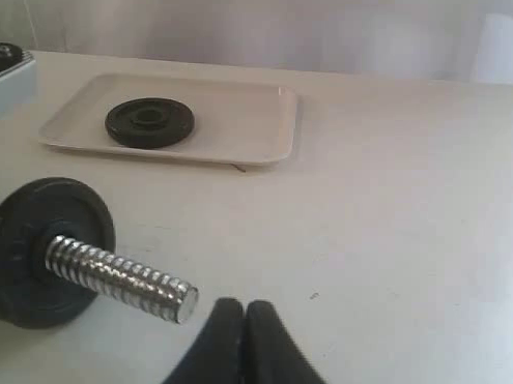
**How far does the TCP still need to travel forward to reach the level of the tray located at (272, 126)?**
Approx. 442 millimetres.

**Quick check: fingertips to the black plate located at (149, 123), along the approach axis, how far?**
It's 419 millimetres.

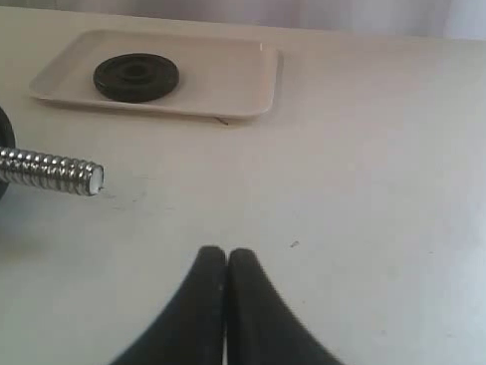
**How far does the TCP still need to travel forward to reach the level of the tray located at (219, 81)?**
Approx. 443 millimetres.

